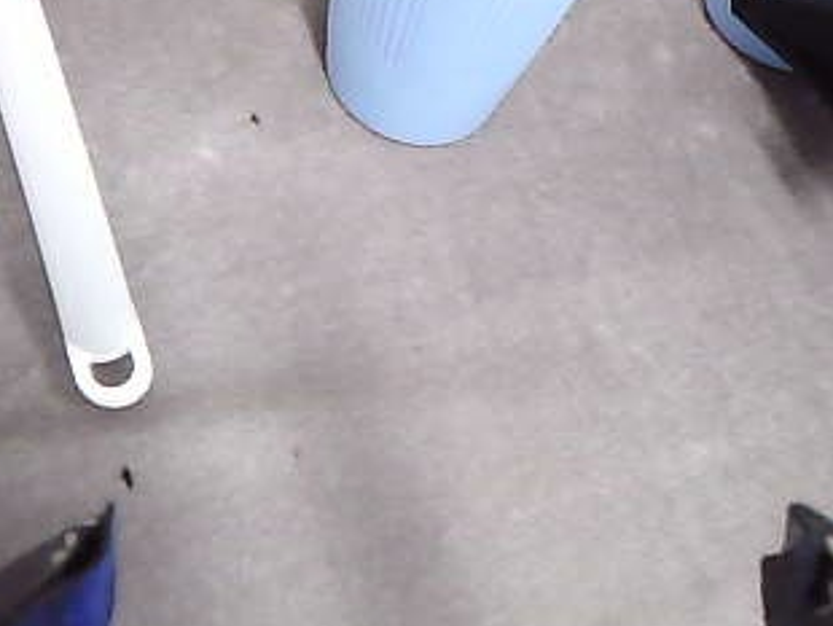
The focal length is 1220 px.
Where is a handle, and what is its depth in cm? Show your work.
Position in the image: (79, 248)
Endpoints: (10, 136), (74, 118)
Span in pixels = √((74 − 10)² + (136 − 118)²) = 66 px
True span ≈ 1.7 cm
Distance from the camera = focal length × true span ÷ span in pixels = 1220 × 1.7 ÷ 66 = 31.4 cm
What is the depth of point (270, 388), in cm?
32.4
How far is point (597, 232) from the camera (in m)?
0.38
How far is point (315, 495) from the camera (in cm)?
31.3
